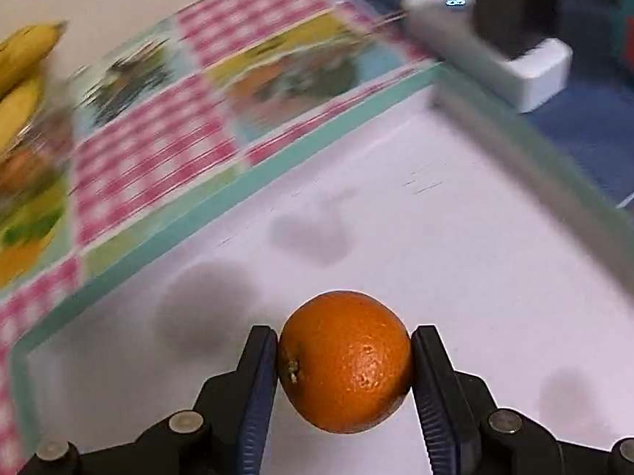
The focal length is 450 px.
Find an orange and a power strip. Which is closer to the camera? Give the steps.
Orange: pixel (342, 355), depth: about 9.9 cm
Power strip: pixel (440, 14), depth: about 26.9 cm
Comparison: 9.9 < 26.9
Closer: orange
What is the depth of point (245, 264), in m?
0.223
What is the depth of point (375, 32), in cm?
30.8
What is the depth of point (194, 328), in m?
0.210
